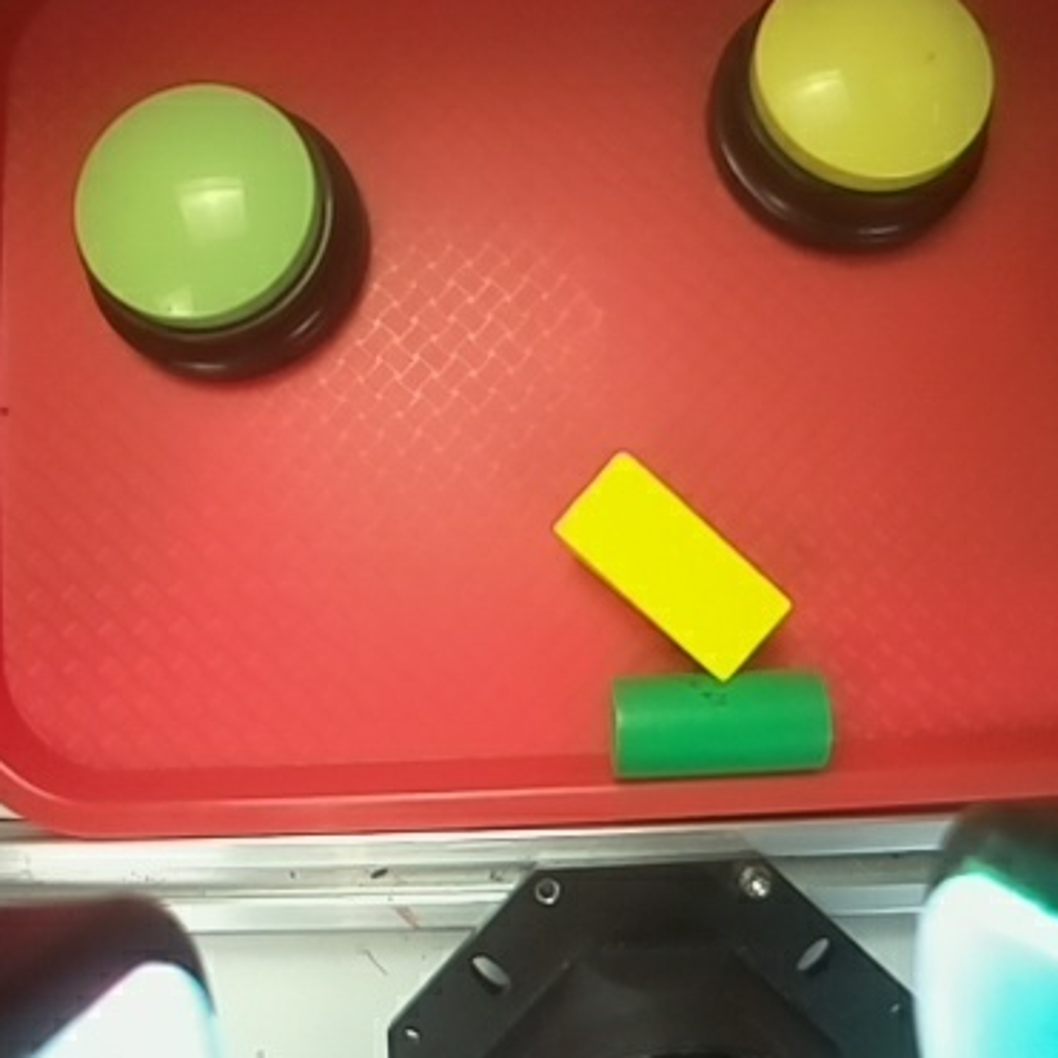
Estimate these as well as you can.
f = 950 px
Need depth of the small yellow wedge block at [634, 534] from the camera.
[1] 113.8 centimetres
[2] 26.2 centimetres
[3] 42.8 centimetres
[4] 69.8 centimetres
2
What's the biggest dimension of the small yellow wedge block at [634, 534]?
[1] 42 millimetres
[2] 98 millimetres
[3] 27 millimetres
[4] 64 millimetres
4
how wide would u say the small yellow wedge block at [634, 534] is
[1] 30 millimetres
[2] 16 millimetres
1
